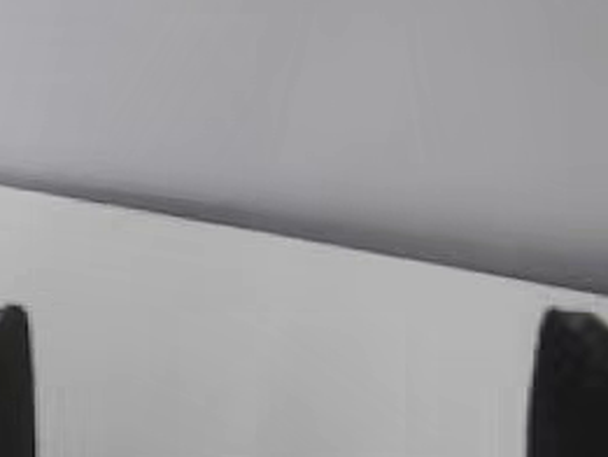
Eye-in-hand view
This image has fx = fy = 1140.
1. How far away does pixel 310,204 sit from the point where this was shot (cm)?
Around 34.9cm.
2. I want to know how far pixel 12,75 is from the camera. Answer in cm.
Around 31.8cm.
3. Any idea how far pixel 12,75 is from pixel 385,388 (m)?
Around 0.137m.
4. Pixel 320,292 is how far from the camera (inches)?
Around 11.2in.
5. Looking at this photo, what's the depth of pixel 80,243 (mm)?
Around 285mm.
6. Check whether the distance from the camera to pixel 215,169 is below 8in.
No.
